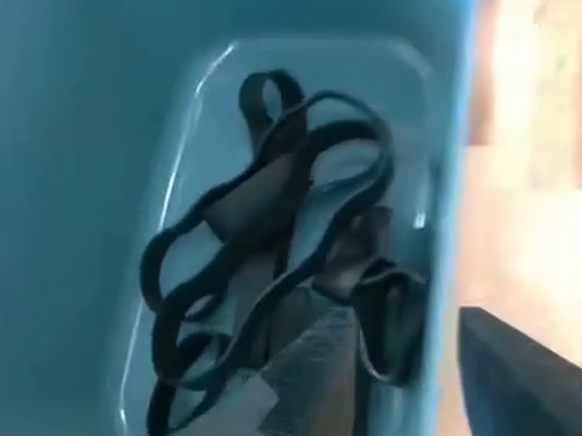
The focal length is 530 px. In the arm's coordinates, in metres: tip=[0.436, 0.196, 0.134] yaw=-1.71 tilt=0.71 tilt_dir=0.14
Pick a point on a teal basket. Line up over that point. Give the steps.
Teal basket: pixel (87, 132)
Spot straight below the gripper: (444, 365)
Offset right in the picture ≈ -0.163 m
Offset up in the picture ≈ 0.113 m
Picture right, in the arm's axes = (cos(yaw), sin(yaw)) = (cos(-1.71), sin(-1.71)) = (-0.139, -0.990)
Picture up, in the arm's axes = (-sin(yaw), cos(yaw)) = (0.990, -0.139)
Move = offset right × picture right + offset up × picture up = -0.163 × (-0.139, -0.990) + 0.113 × (0.990, -0.139) = (0.135, 0.146) m
Target = tip + move = (0.436, 0.196) + (0.135, 0.146) = (0.571, 0.342) m
Length of the move = √(0.135² + 0.146²) = 0.199 m
Already lined up (within 0.02 m)? 0.199 ≥ 0.02, so no
